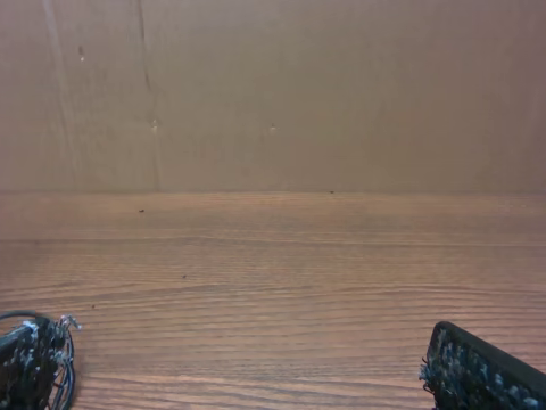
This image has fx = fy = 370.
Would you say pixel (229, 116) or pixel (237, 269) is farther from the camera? pixel (229, 116)
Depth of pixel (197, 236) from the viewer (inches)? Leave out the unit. 19.7
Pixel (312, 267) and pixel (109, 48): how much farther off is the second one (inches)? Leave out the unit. 4.0
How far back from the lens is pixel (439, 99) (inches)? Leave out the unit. 23.0
